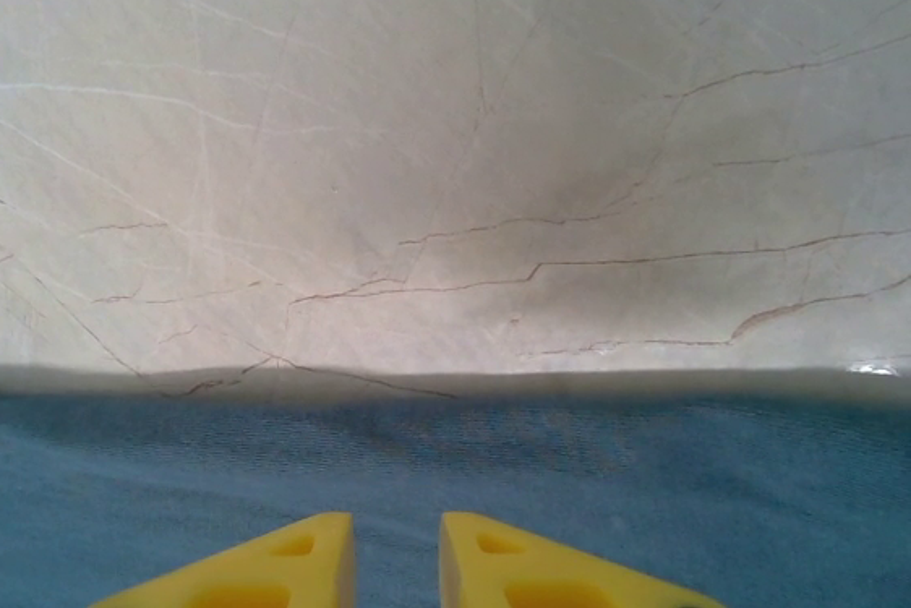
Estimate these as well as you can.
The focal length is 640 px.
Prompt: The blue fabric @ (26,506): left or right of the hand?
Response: left

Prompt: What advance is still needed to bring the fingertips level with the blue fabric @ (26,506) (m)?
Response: roughly 0.076 m

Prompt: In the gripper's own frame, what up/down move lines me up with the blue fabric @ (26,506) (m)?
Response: down: 0.067 m

